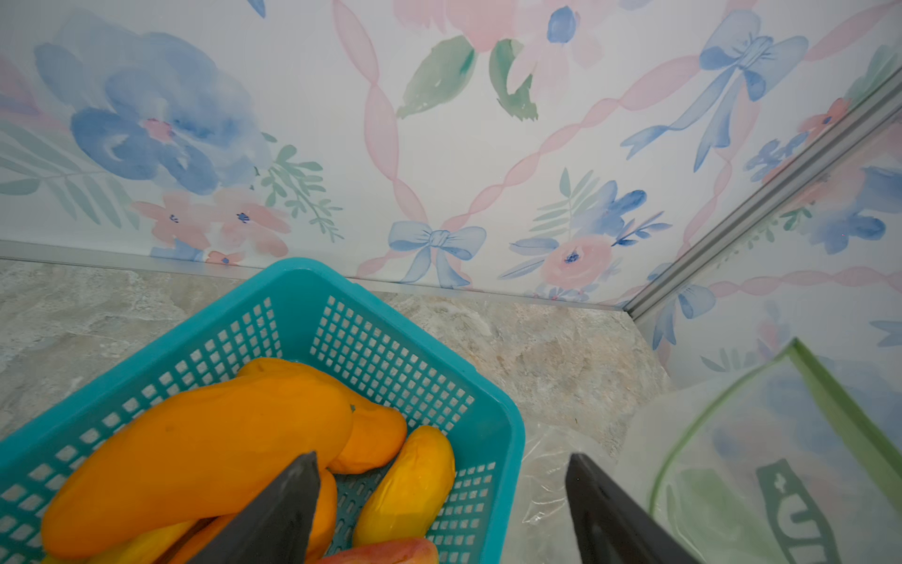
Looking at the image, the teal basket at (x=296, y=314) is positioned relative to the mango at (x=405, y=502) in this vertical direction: up.
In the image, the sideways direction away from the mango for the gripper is right.
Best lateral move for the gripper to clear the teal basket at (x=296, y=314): right.
